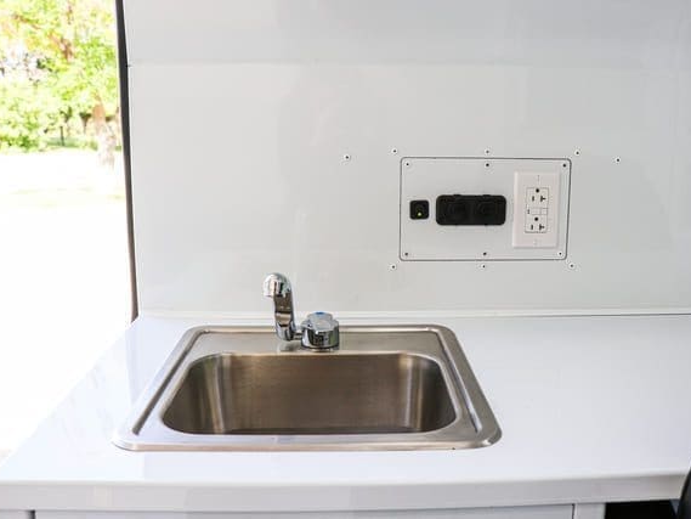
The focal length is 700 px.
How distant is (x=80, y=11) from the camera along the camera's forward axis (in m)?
7.49

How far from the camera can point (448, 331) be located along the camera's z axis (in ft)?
4.16

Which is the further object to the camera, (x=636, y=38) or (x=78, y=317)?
(x=78, y=317)

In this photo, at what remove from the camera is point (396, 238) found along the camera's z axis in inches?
52.6

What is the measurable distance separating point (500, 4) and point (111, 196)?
27.7 ft

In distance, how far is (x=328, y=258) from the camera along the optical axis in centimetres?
134

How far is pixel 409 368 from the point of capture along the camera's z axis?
1178 mm

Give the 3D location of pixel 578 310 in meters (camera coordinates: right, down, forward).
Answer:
(0.46, 0.10, 1.38)

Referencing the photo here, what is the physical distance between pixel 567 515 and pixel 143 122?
0.96m

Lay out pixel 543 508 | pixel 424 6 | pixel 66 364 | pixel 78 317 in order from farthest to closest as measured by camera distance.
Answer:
1. pixel 78 317
2. pixel 66 364
3. pixel 424 6
4. pixel 543 508

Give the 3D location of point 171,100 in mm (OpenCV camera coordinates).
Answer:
(-317, -291, 1284)

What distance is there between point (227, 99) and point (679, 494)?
3.11 feet

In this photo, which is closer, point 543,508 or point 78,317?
point 543,508

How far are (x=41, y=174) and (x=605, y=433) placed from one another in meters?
10.1

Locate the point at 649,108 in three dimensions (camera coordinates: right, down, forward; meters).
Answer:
(0.57, -0.28, 1.33)

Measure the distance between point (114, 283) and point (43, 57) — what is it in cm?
411

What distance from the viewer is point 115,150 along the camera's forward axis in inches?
385

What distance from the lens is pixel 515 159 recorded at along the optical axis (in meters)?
1.32

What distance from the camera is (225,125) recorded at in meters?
1.29

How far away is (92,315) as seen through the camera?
4.66m

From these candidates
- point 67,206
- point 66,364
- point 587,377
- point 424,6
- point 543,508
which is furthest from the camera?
point 67,206

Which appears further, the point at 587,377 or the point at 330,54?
the point at 330,54

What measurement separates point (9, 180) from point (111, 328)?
631 centimetres
